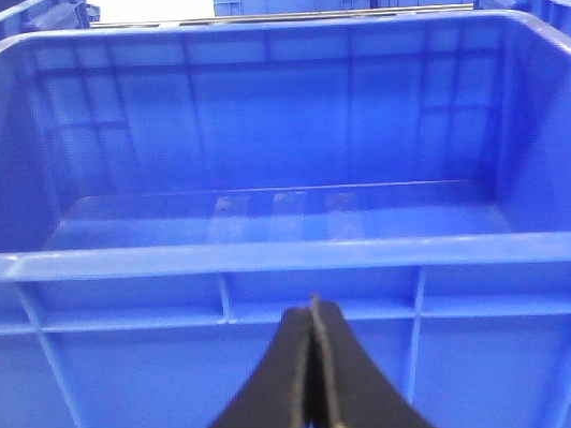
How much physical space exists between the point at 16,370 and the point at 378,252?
147mm

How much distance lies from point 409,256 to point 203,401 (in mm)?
107

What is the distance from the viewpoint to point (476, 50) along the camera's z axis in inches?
16.37

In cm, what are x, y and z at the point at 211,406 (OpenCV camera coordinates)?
(-2.9, 7.7, 21.6)

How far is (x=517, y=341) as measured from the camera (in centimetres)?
19.2

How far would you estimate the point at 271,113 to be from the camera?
452 mm

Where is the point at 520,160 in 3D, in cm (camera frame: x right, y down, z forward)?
(17.9, -4.1, 39.5)

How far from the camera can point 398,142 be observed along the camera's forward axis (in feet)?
1.511

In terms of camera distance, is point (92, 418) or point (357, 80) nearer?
point (92, 418)

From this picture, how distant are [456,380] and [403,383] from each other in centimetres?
2.1

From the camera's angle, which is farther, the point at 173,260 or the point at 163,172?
the point at 163,172

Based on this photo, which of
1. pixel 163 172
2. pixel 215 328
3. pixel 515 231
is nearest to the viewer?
pixel 215 328

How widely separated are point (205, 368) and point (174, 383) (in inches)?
0.63

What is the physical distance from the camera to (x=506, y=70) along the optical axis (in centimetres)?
40.9

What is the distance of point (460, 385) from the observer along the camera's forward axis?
0.679ft

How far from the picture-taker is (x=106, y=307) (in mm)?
190

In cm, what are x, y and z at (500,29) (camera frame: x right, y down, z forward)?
(16.8, -14.4, 40.3)

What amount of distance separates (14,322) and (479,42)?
376mm

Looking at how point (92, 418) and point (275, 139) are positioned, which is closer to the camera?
point (92, 418)

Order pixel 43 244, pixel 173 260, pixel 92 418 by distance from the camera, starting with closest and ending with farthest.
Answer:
pixel 173 260, pixel 92 418, pixel 43 244

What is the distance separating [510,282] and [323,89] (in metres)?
0.296

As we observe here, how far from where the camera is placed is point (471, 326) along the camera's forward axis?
7.43 inches

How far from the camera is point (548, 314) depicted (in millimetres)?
181
